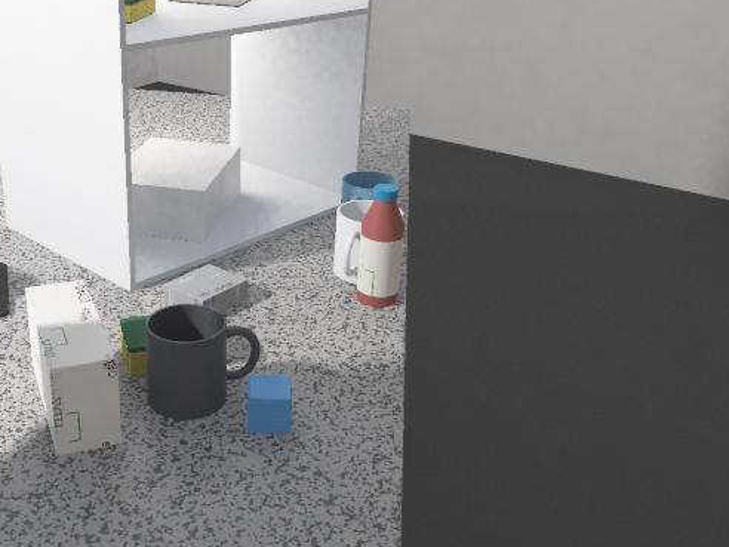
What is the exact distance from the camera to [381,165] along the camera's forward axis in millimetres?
1676

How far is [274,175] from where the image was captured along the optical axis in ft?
5.12

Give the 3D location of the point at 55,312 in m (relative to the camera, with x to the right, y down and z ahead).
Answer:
(-0.314, 0.039, 0.887)

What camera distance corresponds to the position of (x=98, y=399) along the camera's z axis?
0.83 meters

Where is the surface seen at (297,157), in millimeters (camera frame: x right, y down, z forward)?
(-117, -200, 1533)

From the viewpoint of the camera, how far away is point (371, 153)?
5.698 ft

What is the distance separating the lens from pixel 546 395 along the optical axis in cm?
247.5

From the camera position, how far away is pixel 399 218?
1122mm

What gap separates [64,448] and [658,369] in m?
2.14

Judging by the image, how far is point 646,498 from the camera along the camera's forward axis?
2.11 meters

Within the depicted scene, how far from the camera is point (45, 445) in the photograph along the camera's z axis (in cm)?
84.7

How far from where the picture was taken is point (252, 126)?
157.8 cm

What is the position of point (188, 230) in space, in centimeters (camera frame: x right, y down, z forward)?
(-25.4, -6.2, 127.4)
